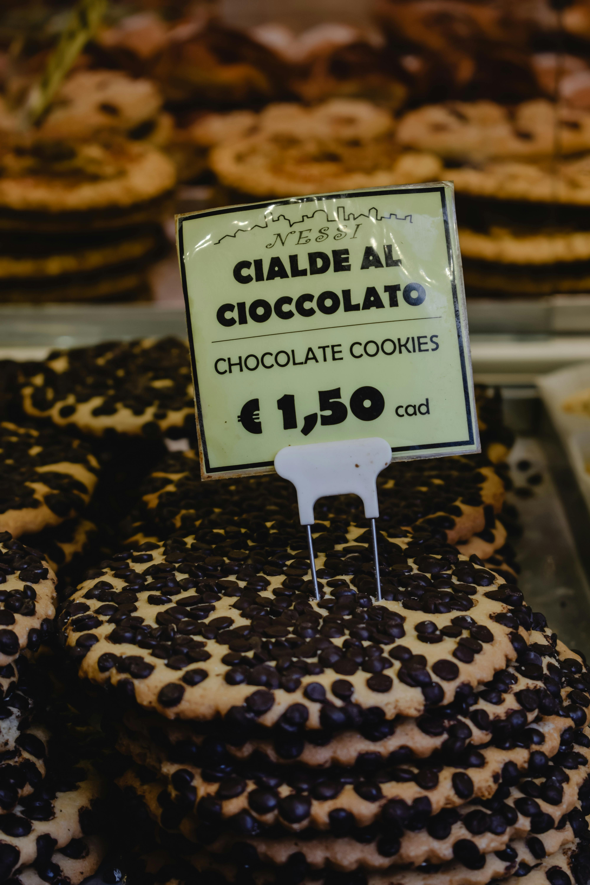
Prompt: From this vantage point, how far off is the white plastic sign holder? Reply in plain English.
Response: Close to 31.8cm.

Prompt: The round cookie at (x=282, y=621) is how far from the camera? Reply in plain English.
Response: The round cookie at (x=282, y=621) sits about 30.3cm away.

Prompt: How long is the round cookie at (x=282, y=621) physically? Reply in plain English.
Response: I'd guess 12.6cm.

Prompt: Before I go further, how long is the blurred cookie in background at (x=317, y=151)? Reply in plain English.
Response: It's 12.8cm long.

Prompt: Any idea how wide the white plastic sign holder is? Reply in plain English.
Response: Around 3.1cm, I'd say.

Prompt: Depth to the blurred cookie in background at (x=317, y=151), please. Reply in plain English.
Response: Maybe 64.5cm.

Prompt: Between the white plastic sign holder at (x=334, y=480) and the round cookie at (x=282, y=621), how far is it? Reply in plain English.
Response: They're about 4.4cm apart.

